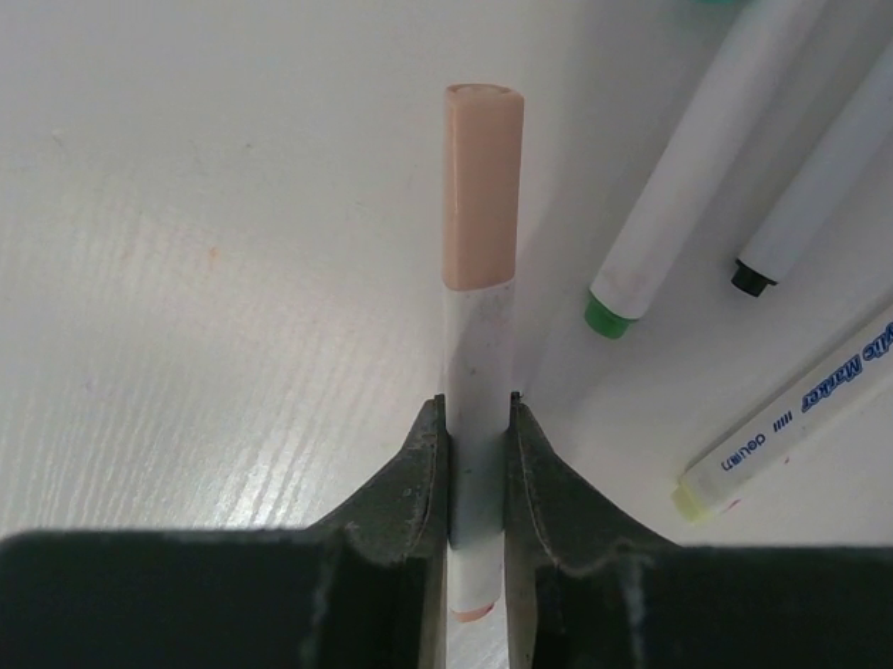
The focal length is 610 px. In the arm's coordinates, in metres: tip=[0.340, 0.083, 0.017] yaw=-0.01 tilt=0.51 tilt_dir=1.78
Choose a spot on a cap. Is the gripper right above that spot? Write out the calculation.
Cap: pixel (609, 325)
Spot straight below the gripper: (483, 401)
Gap right in the image ≈ 0.029 m
Gap up in the image ≈ 0.024 m
Image right, in the arm's axes = (cos(yaw), sin(yaw)) = (cos(-0.01), sin(-0.01)) = (1.000, -0.010)
Image up, in the arm's axes = (-sin(yaw), cos(yaw)) = (0.010, 1.000)
Move = gap right · image right + gap up · image up = 0.029 · (1.000, -0.010) + 0.024 · (0.010, 1.000) = (0.029, 0.024) m
Goal = tip + move = (0.340, 0.083) + (0.029, 0.024) = (0.369, 0.107) m
Length of the move = √(0.029² + 0.024²) = 0.038 m
Lined up (within 0.02 m)? 0.038 ≥ 0.02, so no
